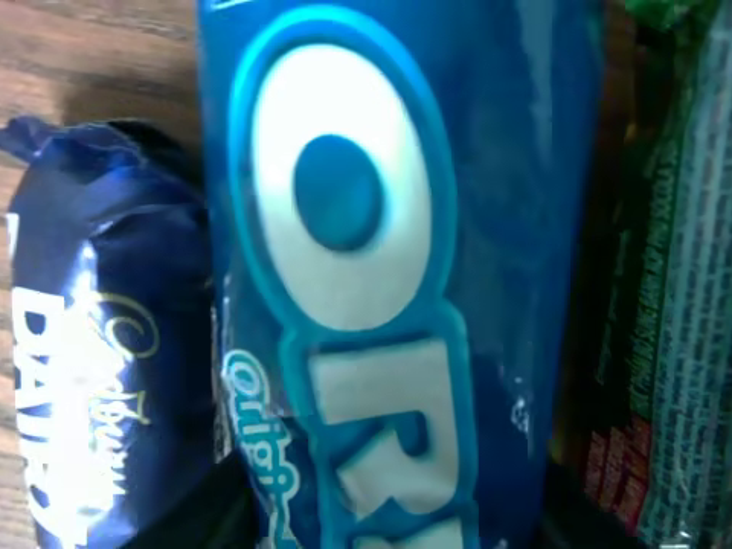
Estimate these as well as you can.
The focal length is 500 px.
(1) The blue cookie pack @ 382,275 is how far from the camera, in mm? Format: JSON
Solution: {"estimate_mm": 53}
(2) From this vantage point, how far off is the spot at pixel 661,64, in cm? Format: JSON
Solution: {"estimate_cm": 6.3}
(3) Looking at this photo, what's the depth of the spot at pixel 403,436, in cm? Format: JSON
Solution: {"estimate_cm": 5.7}
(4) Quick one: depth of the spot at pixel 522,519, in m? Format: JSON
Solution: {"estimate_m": 0.061}
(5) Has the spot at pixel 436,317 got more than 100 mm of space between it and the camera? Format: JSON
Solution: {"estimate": false}
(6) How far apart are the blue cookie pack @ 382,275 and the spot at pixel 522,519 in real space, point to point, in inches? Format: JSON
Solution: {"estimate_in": 1.4}
